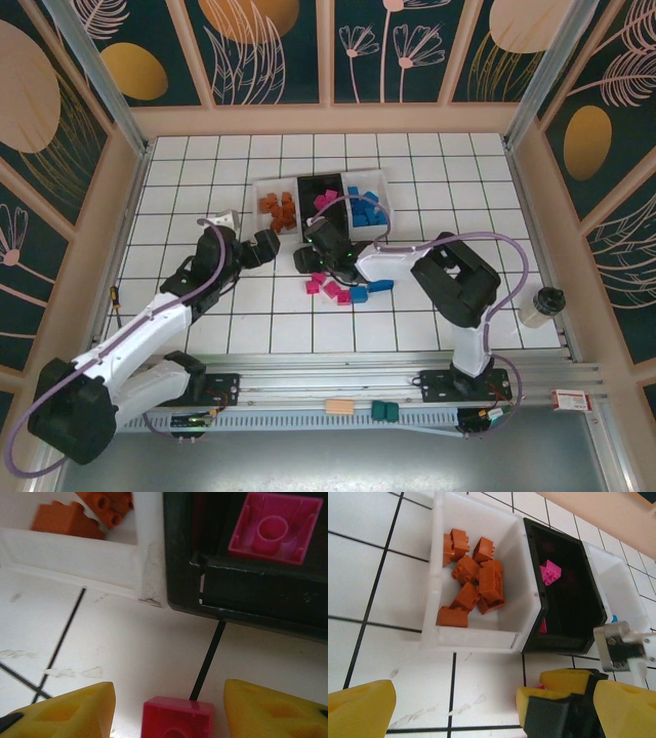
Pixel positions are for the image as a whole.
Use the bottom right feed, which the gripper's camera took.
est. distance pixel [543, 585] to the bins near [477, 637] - 10.0 cm
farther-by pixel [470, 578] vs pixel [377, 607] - 4.0 cm
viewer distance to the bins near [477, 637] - 21.7 cm
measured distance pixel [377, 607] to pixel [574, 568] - 28.7 cm
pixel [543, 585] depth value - 24.0 cm
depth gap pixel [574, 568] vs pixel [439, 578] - 14.4 cm
